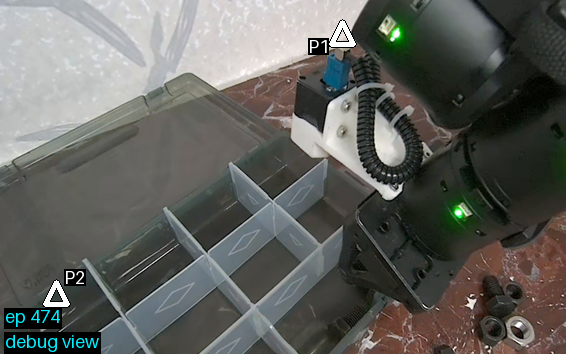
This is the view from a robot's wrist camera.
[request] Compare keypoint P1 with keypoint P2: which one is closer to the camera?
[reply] Keypoint P2.
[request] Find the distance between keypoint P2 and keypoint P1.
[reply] 0.52 m.
